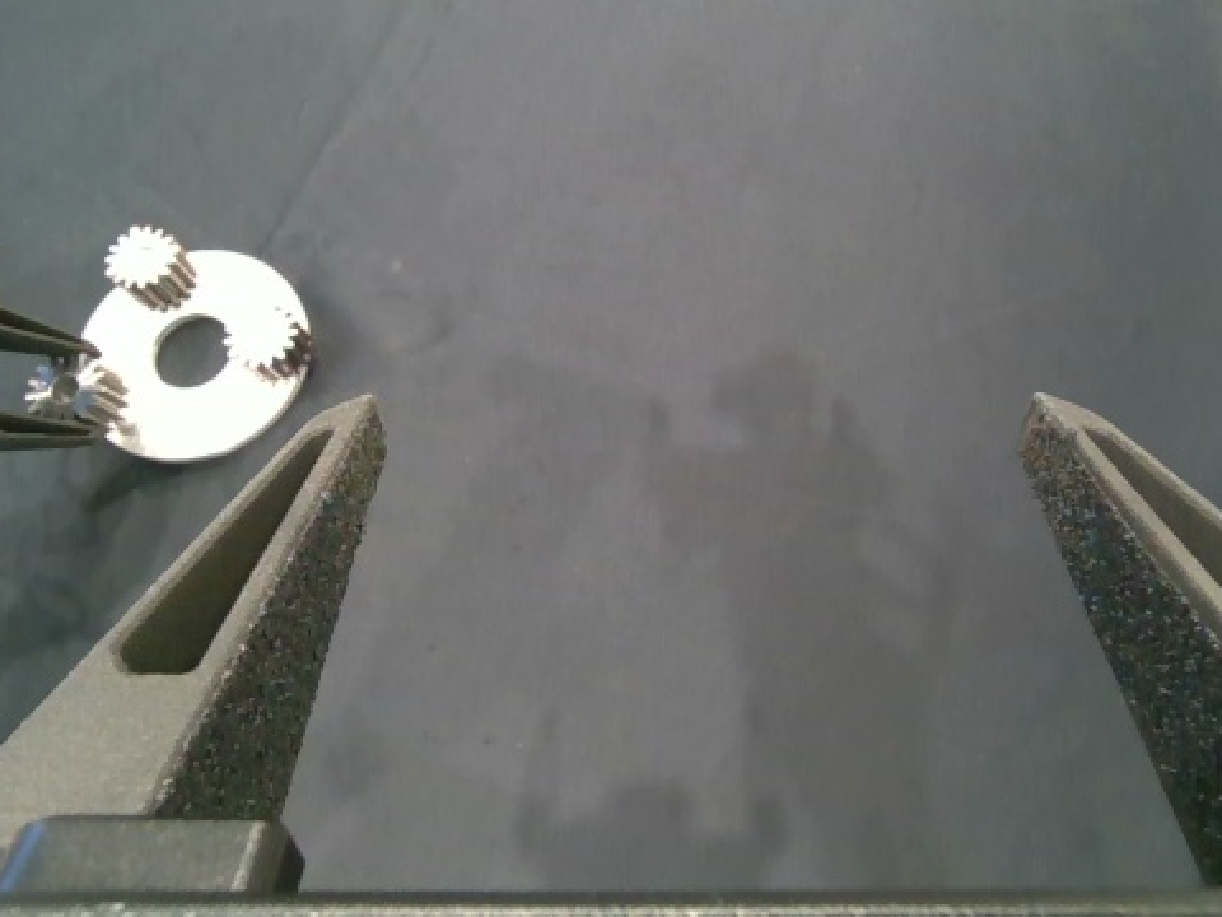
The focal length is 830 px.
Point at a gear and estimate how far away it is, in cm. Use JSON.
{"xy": [146, 266], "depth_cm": 47.9}
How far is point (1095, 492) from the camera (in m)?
0.104
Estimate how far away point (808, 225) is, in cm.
53.2
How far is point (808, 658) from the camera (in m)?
0.444
